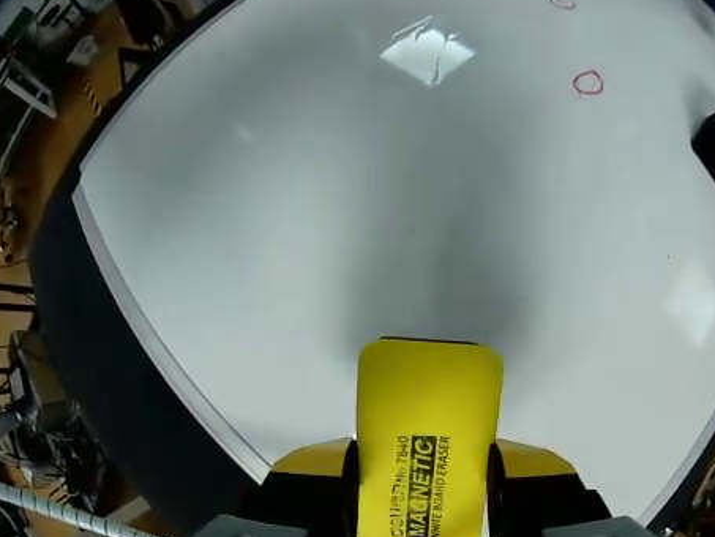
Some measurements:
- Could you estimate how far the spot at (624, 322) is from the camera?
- 15.2 centimetres
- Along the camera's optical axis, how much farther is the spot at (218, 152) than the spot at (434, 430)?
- 12.4 centimetres
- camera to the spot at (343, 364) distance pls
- 17.6 centimetres
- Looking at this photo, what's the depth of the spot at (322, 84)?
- 20.7 centimetres
